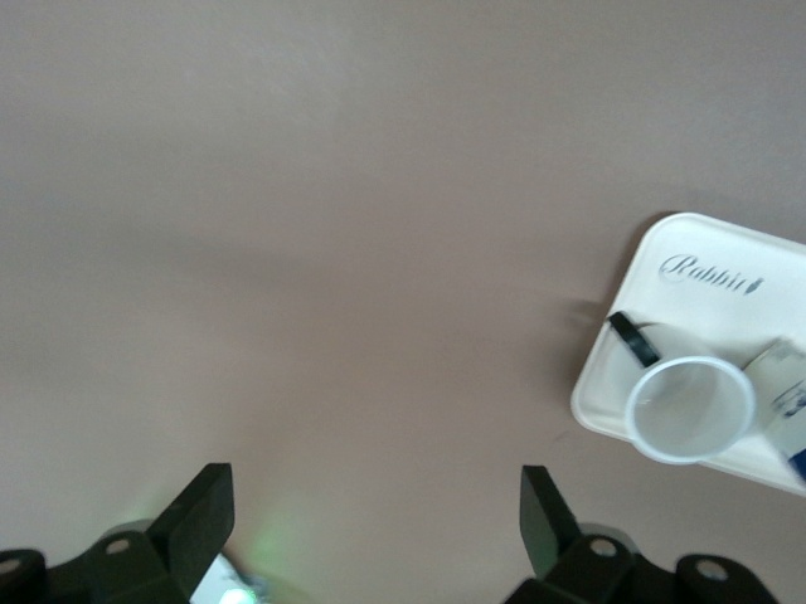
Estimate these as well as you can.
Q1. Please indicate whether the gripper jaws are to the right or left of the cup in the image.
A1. left

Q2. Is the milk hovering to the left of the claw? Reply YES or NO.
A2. NO

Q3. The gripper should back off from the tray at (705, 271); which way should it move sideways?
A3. left

